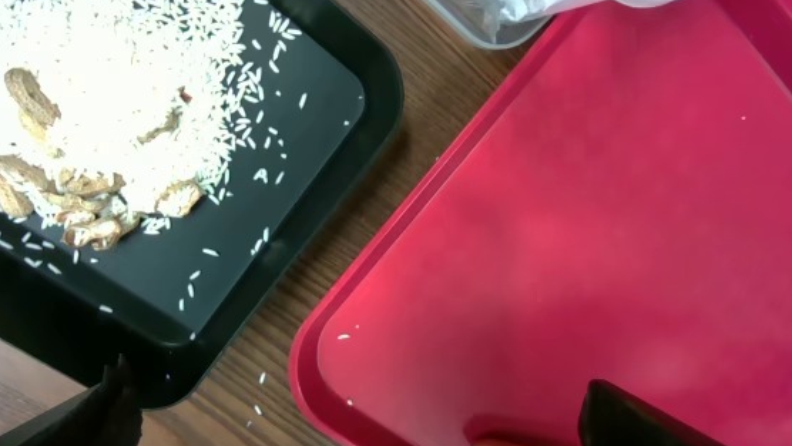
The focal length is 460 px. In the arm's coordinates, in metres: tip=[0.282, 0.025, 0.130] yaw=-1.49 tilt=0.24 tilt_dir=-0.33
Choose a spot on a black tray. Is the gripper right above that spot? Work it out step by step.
Black tray: pixel (34, 305)
Where the gripper would land: (331, 242)
Gap right in the picture ≈ -0.136 m
Gap up in the picture ≈ -0.024 m
Picture right, in the arm's axes = (cos(yaw), sin(yaw)) = (cos(-1.49), sin(-1.49)) = (0.081, -0.997)
Picture up, in the arm's axes = (-sin(yaw), cos(yaw)) = (0.997, 0.081)
Move = gap right · picture right + gap up · picture up = -0.136 · (0.081, -0.997) + (-0.024) · (0.997, 0.081) = (-0.035, 0.134) m
Target = tip + move = (0.282, 0.025) + (-0.035, 0.134) = (0.247, 0.159) m
Length of the move = √((-0.035)² + 0.134²) = 0.138 m
Lined up (within 0.02 m)? 0.138 ≥ 0.02, so no
